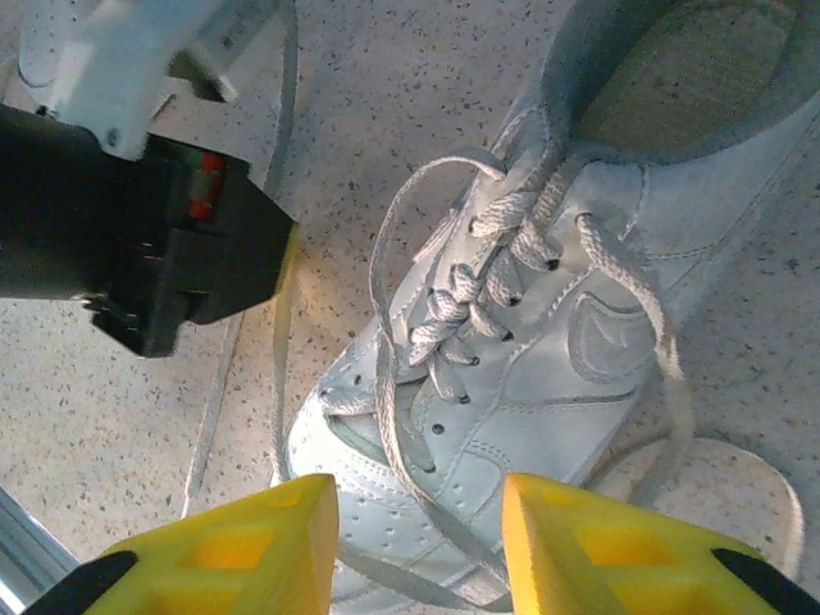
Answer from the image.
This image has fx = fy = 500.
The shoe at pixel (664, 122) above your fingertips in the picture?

yes

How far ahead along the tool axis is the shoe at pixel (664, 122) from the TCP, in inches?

5.0in

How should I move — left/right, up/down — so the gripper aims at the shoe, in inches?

3.6in right and 2.1in up

